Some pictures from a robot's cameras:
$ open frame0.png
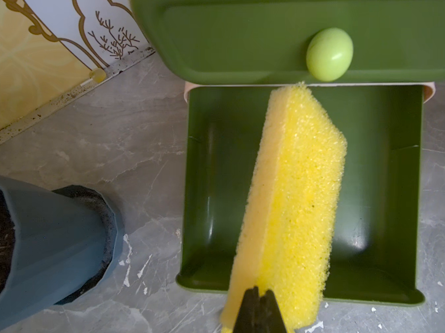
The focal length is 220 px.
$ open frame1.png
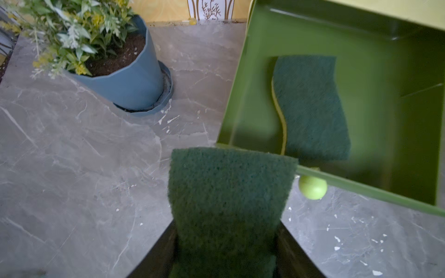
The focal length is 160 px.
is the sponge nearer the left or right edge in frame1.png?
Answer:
right
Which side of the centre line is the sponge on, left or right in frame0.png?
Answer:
right
